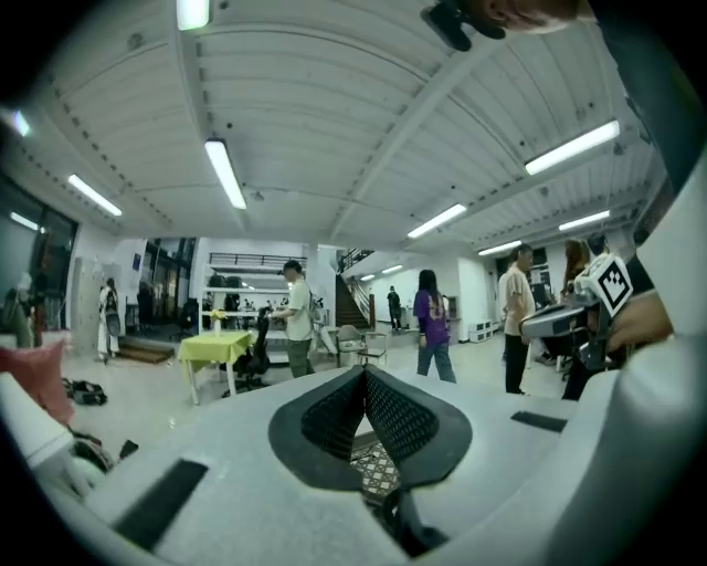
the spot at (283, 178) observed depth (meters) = 2.01
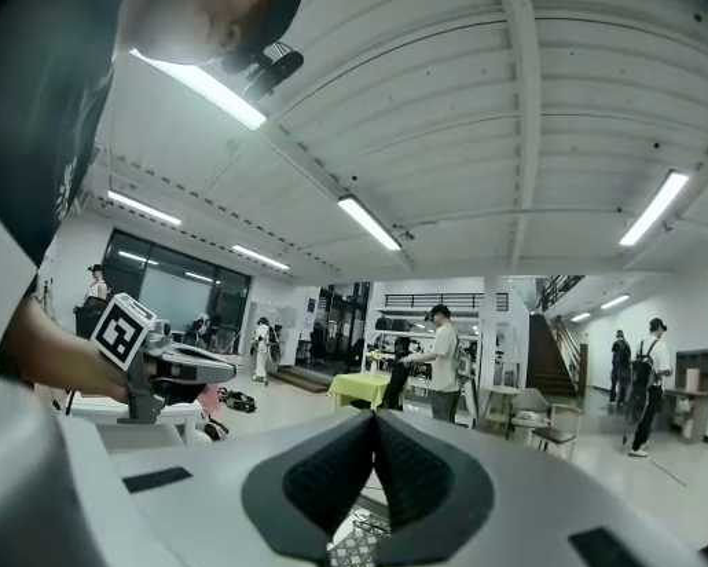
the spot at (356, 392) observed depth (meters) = 2.06
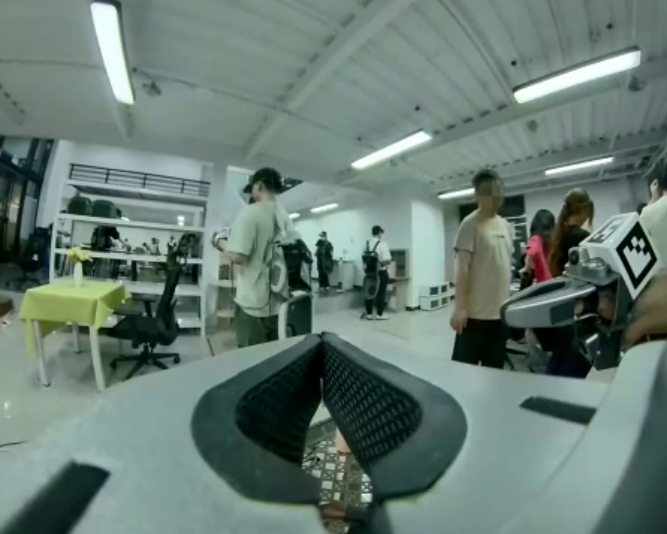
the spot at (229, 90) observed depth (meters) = 1.82
